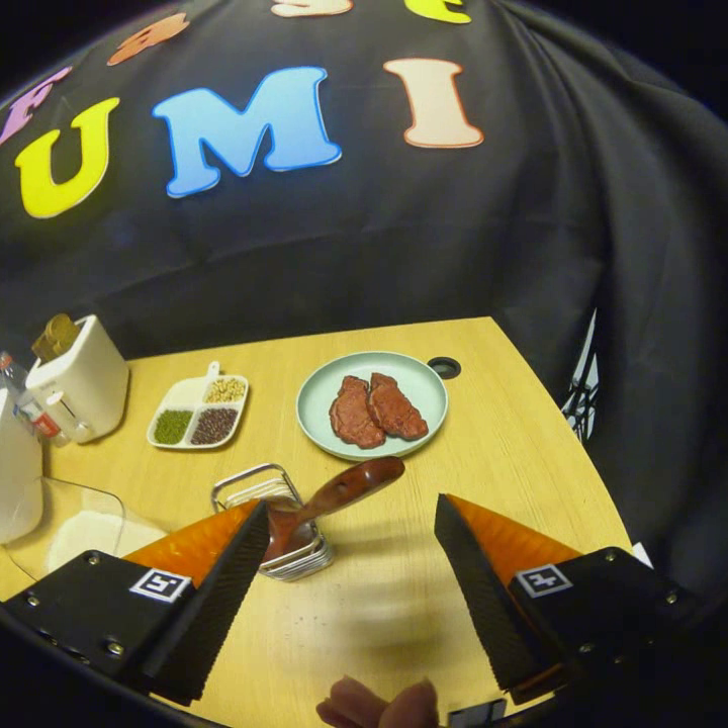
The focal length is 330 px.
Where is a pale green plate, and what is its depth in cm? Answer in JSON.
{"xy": [422, 385], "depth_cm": 45.1}
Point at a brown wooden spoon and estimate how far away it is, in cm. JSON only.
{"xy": [287, 512], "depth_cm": 21.7}
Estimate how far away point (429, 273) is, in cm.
60.7
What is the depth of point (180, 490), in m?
0.350
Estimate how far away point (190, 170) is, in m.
0.453
